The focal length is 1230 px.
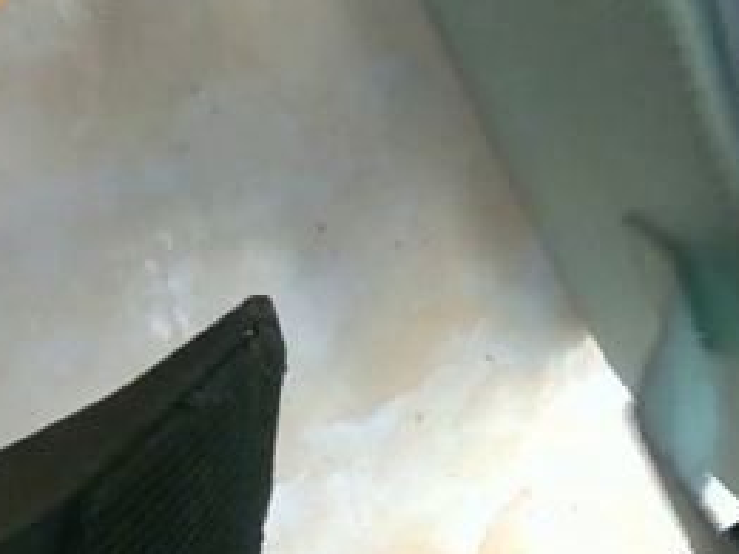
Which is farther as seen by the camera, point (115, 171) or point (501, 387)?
point (501, 387)

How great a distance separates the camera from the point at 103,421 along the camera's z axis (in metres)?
0.110

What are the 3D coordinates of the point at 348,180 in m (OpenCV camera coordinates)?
(-0.003, -0.016, 0.199)

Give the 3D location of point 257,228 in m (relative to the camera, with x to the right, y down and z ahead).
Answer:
(-0.016, -0.008, 0.192)

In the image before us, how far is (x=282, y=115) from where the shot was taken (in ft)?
0.621

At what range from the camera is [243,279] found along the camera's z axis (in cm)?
19.3

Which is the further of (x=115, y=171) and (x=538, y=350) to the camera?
(x=538, y=350)

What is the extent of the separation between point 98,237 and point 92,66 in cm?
2.4

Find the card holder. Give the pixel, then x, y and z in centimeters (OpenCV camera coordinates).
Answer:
[592, 89], at (2.9, -2.5, 15.7)

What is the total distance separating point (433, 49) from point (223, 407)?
97 mm

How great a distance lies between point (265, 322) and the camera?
146mm

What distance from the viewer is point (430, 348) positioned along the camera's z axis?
218 mm

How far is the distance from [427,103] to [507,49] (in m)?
0.030

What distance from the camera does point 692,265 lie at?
158 mm

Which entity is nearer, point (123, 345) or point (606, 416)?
point (123, 345)

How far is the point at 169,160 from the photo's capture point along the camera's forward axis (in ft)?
0.593

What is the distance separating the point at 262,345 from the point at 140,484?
39mm

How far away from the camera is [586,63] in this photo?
155 millimetres
